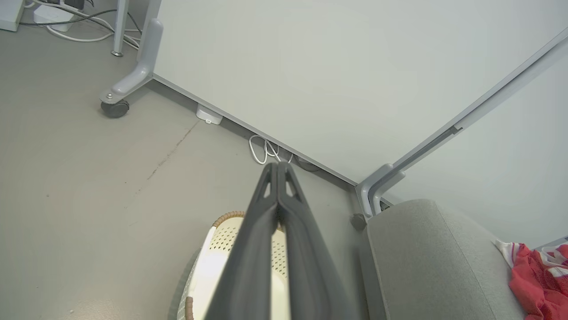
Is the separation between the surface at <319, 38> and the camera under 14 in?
no
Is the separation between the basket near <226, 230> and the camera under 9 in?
no
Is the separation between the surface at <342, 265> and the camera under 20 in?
no
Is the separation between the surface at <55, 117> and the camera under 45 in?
yes
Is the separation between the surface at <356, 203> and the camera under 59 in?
yes
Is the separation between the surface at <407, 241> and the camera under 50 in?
yes
